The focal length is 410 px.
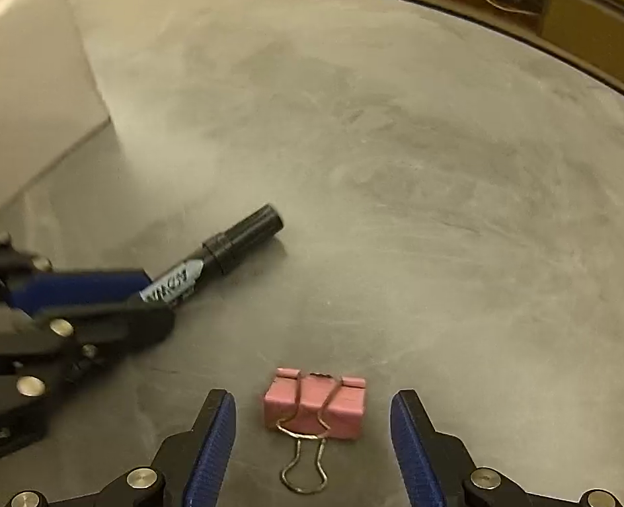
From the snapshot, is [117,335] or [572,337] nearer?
[117,335]

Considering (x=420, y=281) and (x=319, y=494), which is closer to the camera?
(x=319, y=494)

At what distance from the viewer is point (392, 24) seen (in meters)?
0.339

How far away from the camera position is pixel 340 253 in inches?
6.95

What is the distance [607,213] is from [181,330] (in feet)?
0.764

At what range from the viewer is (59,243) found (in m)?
0.189

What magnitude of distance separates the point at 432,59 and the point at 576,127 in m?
0.123

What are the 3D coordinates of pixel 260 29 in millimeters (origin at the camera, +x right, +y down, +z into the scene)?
(-47, -210, 338)

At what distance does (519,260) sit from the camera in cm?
17.2

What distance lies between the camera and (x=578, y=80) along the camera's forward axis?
29.1 centimetres

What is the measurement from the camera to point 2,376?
80mm

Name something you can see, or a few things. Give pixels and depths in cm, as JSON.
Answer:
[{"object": "pink binder clip", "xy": [314, 404], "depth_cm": 11.9}]

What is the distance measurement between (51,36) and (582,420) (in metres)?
0.333

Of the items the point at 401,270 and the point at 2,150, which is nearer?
the point at 401,270

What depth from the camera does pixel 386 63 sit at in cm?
28.6

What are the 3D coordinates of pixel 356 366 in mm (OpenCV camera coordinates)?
(16, 41, 145)

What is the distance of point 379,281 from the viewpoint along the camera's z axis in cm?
16.7

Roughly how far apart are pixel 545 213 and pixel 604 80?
125.0 cm
